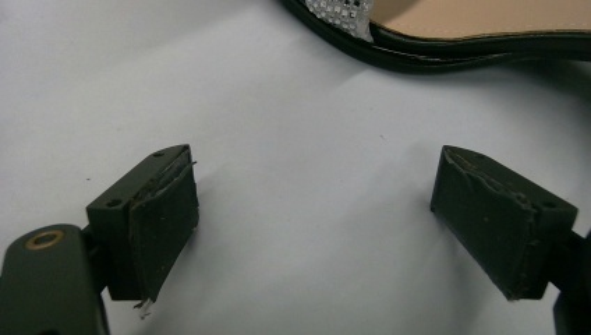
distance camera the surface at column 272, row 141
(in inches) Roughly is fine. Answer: Somewhere near 5 in.
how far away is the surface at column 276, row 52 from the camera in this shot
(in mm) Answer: The surface at column 276, row 52 sits about 134 mm away.
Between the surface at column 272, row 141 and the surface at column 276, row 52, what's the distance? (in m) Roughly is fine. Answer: approx 0.05 m
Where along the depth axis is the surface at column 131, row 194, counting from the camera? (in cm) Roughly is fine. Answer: 6 cm from the camera.
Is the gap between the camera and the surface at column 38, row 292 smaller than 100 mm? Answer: Yes
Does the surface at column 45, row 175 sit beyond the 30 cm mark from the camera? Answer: No
